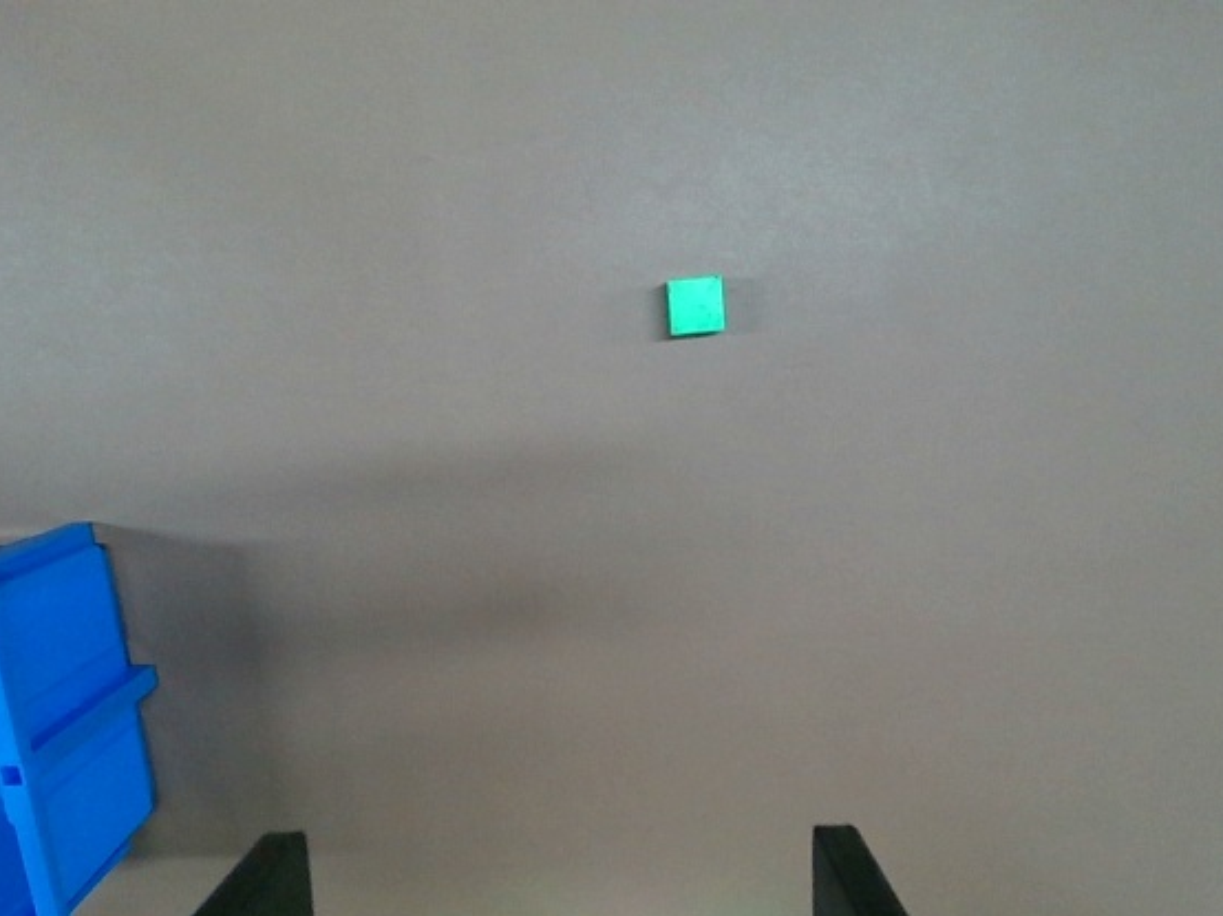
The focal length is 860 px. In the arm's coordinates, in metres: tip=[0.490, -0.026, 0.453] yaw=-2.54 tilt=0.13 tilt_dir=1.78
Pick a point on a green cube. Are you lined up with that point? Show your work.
Green cube: pixel (694, 303)
Where the gripper would land: (629, 465)
Error right in the image ≈ 0.043 m
Error up in the image ≈ 0.111 m
Image right, in the arm's axes = (cos(yaw), sin(yaw)) = (cos(-2.54), sin(-2.54)) = (-0.824, -0.566)
Image up, in the arm's axes = (-sin(yaw), cos(yaw)) = (0.566, -0.824)
Move = error right * image right + error up * image up = 0.043 * (-0.824, -0.566) + 0.111 * (0.566, -0.824) = (0.027, -0.116) m
Target = tip + move = (0.490, -0.026) + (0.027, -0.116) = (0.517, -0.142) m
Distance to move = sqrt(0.027^2 + (-0.116)^2) = 0.119 m
Lined up (within 0.02 m)? 0.119 >= 0.02, so no
